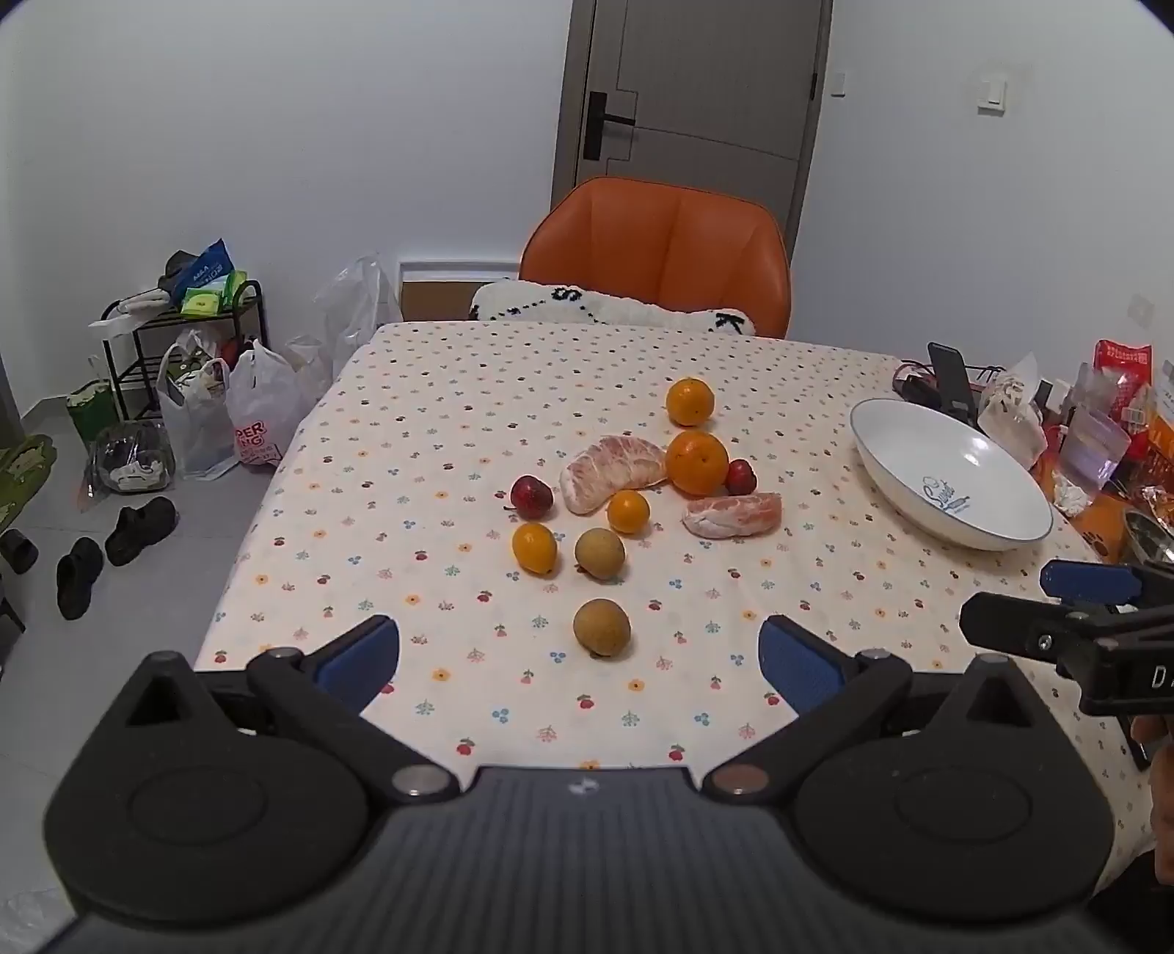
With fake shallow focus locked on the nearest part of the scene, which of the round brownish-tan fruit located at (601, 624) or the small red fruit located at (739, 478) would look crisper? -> the round brownish-tan fruit
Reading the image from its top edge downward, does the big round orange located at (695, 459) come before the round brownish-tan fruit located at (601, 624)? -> yes
